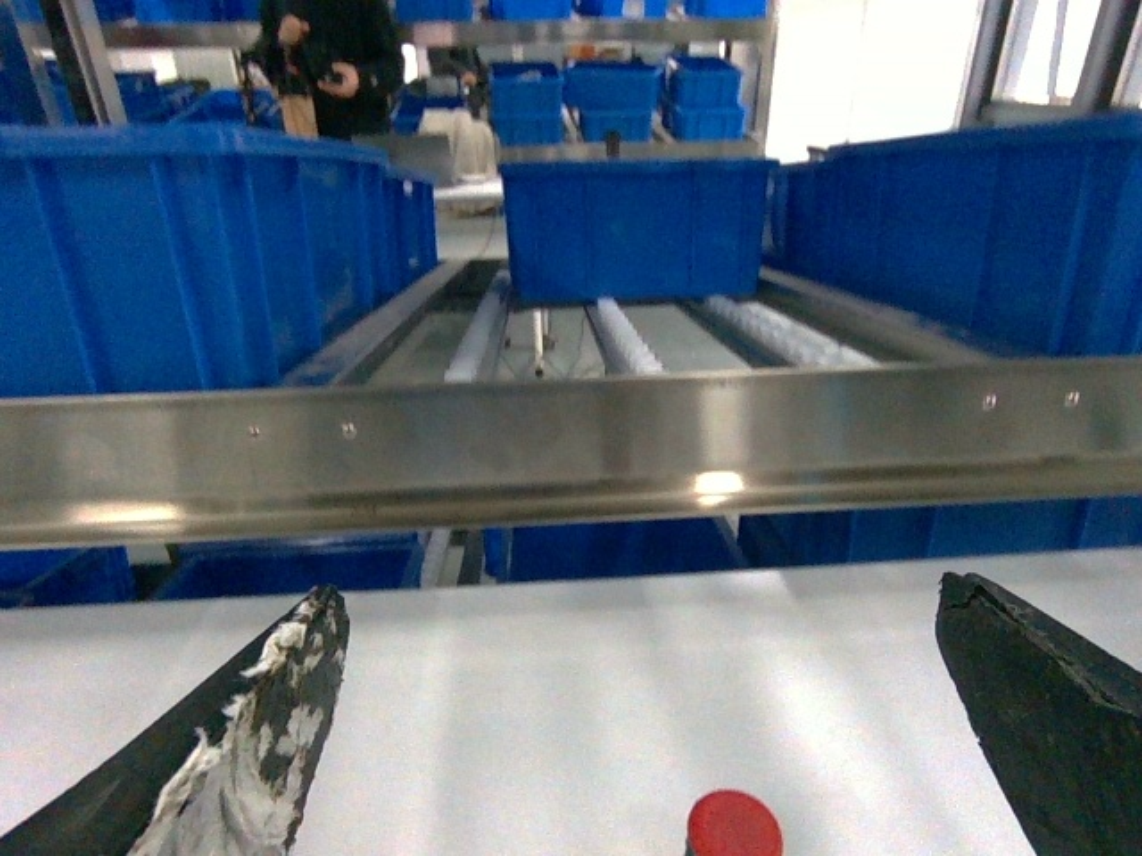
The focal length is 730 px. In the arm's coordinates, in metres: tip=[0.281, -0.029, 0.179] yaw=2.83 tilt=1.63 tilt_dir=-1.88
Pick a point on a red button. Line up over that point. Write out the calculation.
Red button: pixel (732, 824)
Where the gripper would land: below the picture
Offset right in the picture ≈ 0.049 m
Offset up in the picture ≈ 0.107 m
Picture right, in the arm's axes = (cos(yaw), sin(yaw)) = (cos(2.83), sin(2.83)) = (-0.952, 0.307)
Picture up, in the arm's axes = (-sin(yaw), cos(yaw)) = (-0.307, -0.952)
Move = offset right × picture right + offset up × picture up = 0.049 × (-0.952, 0.307) + 0.107 × (-0.307, -0.952) = (-0.079, -0.087) m
New position = tip + move = (0.281, -0.029) + (-0.079, -0.087) = (0.202, -0.116) m
Length of the move = √((-0.079)² + (-0.087)²) = 0.118 m
Already lined up (within 0.02 m)? 0.118 ≥ 0.02, so no
